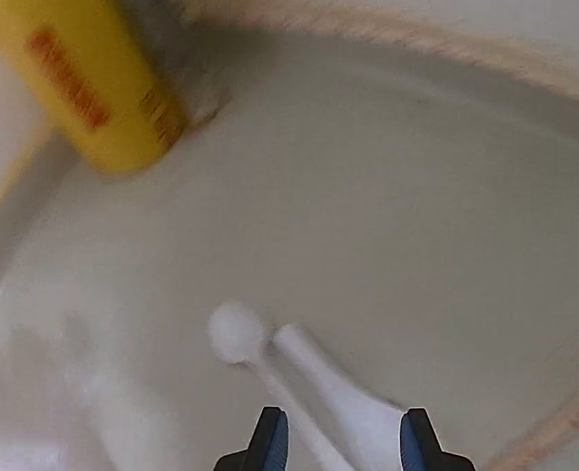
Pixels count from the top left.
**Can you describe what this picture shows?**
Two slim white utensil-like objects lie on a pale grey surface near dark gripper tips, with a yellow cylindrical object with reddish markings at the upper left.

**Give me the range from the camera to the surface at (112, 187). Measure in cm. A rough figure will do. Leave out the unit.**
31

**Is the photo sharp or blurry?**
It is quite blurry, with soft edges and little fine detail.

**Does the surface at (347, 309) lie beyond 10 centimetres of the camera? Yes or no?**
Yes

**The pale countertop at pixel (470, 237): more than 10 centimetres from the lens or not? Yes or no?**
Yes

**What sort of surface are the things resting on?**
A plain, pale greyish surface

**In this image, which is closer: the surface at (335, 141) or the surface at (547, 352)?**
surface at (547, 352)

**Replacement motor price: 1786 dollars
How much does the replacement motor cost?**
1786 dollars

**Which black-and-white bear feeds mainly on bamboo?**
The giant panda

